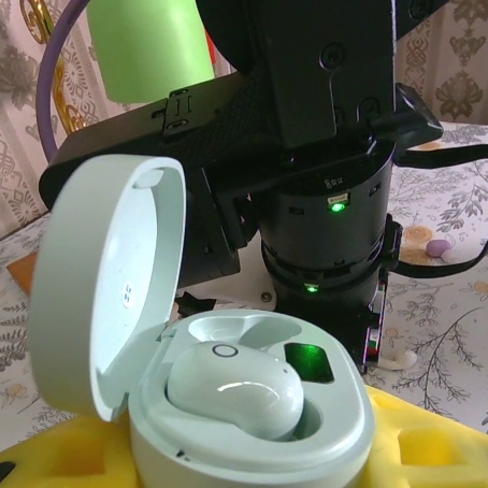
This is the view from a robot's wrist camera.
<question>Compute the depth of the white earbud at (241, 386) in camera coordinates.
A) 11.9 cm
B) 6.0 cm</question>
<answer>B</answer>
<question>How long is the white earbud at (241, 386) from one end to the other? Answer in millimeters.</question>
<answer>20 mm</answer>
